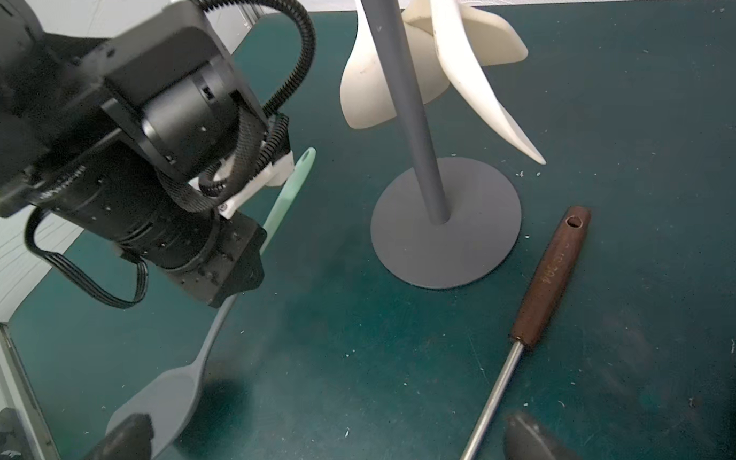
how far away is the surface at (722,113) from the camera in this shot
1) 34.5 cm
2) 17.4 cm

1

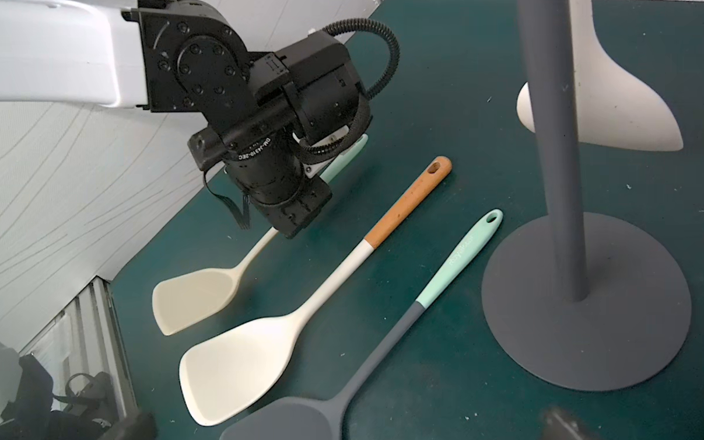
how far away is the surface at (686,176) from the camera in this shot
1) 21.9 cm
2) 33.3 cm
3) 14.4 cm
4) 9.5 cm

2

